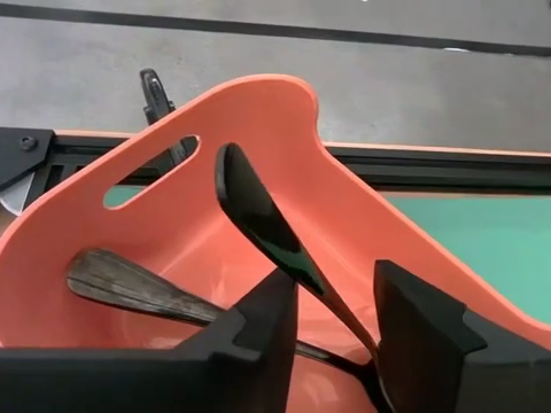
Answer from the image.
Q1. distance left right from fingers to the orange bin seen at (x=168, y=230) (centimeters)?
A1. Probably 7.4 cm left.

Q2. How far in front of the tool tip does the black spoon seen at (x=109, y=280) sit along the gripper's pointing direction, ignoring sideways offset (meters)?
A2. Looks like 0.035 m.

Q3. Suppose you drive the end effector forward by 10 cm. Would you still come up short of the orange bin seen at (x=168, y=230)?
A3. No.

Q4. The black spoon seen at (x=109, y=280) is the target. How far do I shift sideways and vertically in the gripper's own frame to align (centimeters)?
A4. You'd move 8.8 cm left and 2.3 cm down.

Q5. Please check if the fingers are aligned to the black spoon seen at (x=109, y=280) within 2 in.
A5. No.

